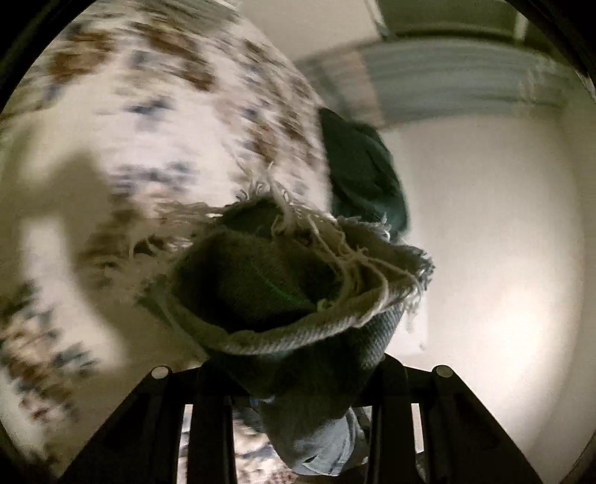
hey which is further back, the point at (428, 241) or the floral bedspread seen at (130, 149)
The point at (428, 241).
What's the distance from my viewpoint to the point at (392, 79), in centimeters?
About 103.9 cm.
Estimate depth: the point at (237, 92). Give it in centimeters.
About 51.6 cm.
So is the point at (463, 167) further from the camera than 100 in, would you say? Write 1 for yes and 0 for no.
0
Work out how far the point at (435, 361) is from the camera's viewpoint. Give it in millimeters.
About 1475 mm.
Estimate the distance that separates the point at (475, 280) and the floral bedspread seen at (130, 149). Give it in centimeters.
About 197.9 cm.
